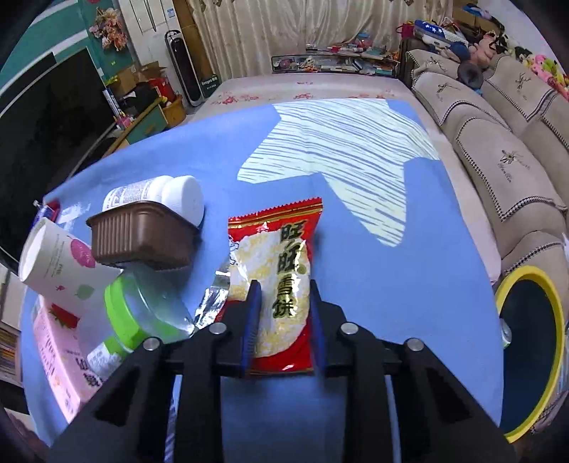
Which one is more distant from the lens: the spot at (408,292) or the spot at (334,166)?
The spot at (334,166) lies farther out.
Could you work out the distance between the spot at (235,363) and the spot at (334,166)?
roughly 0.157 m
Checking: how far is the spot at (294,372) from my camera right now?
Maybe 0.097 m.
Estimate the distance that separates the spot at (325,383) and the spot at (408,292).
I'd say 0.076 m.
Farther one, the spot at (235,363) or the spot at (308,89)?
The spot at (308,89) is deeper.
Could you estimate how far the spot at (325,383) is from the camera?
Estimated at 0.101 m.
